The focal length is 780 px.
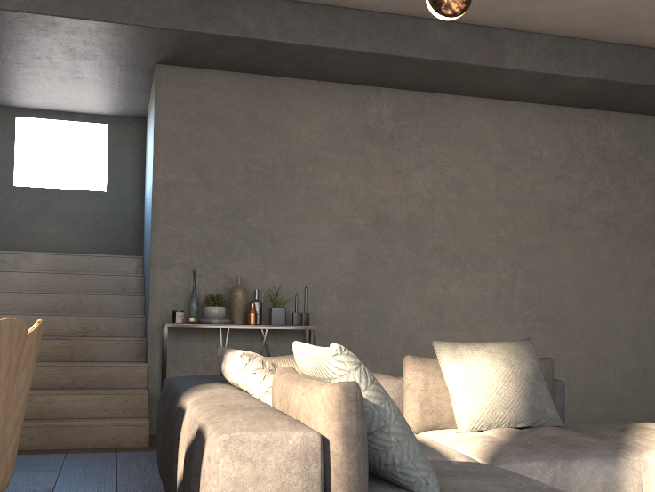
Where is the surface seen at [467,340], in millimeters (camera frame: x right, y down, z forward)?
(1152, 779, 6433)

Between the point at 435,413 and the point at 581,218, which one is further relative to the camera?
the point at 581,218

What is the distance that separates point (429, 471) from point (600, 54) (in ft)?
16.0

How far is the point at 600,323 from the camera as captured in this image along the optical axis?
678cm

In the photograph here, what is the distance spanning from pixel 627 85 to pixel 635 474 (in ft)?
13.4

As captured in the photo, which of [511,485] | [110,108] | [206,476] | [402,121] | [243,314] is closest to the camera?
[206,476]

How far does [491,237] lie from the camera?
658 centimetres

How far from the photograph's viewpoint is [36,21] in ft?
17.1

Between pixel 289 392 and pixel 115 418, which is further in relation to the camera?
pixel 115 418

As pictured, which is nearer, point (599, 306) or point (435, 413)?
point (435, 413)

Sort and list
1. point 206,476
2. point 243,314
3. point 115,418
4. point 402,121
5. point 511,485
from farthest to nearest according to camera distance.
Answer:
1. point 402,121
2. point 243,314
3. point 115,418
4. point 511,485
5. point 206,476

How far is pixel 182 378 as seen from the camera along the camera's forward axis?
3.38 metres

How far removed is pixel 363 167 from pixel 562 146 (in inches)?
71.6

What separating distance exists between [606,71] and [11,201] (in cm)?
522

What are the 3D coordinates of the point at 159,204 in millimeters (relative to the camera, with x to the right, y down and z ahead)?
(-1249, -307, 5884)

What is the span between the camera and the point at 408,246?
6.37 m

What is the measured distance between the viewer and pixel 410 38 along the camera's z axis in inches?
225

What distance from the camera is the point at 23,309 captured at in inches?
249

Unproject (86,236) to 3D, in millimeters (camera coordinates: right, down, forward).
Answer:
(-2236, -87, 7334)

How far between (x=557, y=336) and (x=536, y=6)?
2725 millimetres

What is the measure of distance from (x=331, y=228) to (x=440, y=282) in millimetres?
1019

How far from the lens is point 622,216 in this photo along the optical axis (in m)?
6.92

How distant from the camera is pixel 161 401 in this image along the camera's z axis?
3474 millimetres
